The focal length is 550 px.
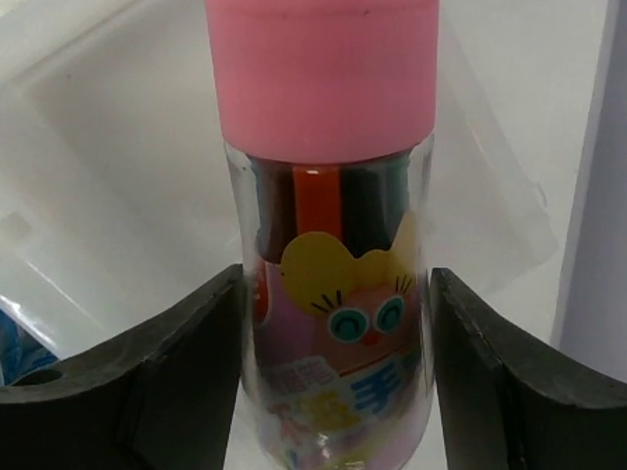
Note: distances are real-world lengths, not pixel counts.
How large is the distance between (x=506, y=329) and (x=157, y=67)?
6.04 inches

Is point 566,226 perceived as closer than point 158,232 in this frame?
No

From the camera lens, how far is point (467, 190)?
24.8cm

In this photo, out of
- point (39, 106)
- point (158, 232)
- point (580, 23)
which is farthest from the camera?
point (580, 23)

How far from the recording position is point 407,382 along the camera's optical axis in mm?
132

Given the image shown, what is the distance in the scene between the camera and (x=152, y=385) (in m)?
0.09

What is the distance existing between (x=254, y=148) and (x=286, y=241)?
20 millimetres

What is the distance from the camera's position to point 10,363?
0.15 meters

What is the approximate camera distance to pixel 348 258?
0.369 feet

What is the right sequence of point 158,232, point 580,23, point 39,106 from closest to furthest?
point 39,106 < point 158,232 < point 580,23

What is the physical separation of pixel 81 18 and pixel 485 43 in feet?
0.56

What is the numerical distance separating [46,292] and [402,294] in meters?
0.08

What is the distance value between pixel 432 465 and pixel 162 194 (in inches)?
8.28

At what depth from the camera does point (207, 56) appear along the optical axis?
19.9cm

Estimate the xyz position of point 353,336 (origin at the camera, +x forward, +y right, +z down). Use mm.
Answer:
(120, 9, 22)

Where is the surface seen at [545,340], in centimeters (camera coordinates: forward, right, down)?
(30.0, 13.0, 6.0)

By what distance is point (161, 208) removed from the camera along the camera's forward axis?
0.698ft

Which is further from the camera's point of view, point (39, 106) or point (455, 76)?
point (455, 76)

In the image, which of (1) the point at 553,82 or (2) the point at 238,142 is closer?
(2) the point at 238,142

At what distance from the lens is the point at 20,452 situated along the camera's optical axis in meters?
0.06

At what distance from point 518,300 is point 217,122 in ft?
0.59

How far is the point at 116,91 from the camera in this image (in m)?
0.19

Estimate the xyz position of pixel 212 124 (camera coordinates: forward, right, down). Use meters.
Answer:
(0.208, -0.037, -0.042)
